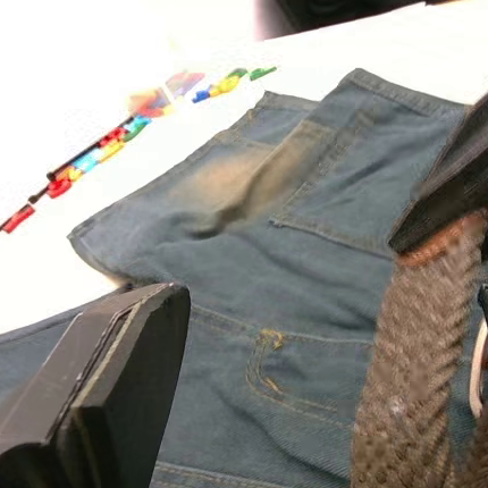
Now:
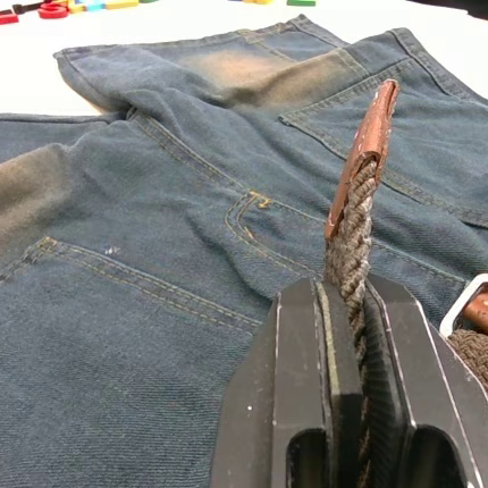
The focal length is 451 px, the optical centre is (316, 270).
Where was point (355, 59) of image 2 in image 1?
[321, 124]
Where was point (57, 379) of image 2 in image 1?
out of view
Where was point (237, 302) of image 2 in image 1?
[283, 472]
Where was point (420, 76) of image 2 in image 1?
[391, 109]
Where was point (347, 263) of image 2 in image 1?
moved
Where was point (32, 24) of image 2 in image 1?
[45, 209]
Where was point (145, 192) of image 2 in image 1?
hidden
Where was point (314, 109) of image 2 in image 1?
[300, 196]
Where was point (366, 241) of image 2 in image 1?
moved
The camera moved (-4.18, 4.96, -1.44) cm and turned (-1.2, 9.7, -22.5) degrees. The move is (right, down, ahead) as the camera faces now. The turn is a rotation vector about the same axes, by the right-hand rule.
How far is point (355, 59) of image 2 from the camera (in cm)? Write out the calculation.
Match in image 1: (321, 124)
Lens distortion: small
Without the rotation = (321, 124) rotated by (1.2, -9.7, 22.5) degrees = (304, 112)
Shift in y = 112 − 59 = 53 px
Pixels from centre = 112 − 270 = -158 px
Depth = (focal length × move down − pixels from centre × move ahead) / shift = (451 × 4.96 − (-158) × (-1.44)) / 53 = (2236.96 − 227.52) / 53 = 2009.44 / 53 = 37.9 cm
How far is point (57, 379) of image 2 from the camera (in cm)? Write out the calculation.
Match in image 1: out of view, so can't triangulate
Estimated depth ≈ 16.0 cm
